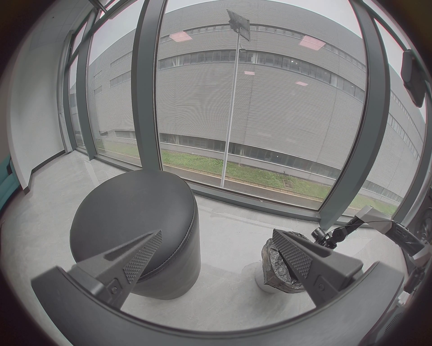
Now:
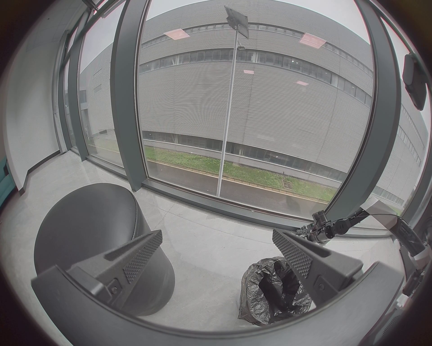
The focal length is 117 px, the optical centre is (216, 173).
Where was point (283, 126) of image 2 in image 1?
[287, 127]
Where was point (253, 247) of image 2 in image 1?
[264, 231]
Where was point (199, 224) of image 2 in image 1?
[215, 213]
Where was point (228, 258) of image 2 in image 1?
[243, 241]
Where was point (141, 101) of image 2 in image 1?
[160, 103]
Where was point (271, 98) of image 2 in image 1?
[277, 104]
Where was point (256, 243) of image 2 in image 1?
[266, 228]
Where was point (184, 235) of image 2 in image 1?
[203, 223]
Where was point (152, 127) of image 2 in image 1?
[170, 127]
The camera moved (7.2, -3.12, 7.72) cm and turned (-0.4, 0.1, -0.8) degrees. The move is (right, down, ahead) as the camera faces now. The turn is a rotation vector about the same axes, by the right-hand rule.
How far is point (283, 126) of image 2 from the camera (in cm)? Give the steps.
In image 1: (287, 127)
Lens distortion: too large to triangulate
Depth by eye ~ 37.1 cm
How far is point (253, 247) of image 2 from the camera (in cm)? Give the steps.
In image 1: (264, 231)
Lens distortion: too large to triangulate
Depth by eye ~ 43.4 cm
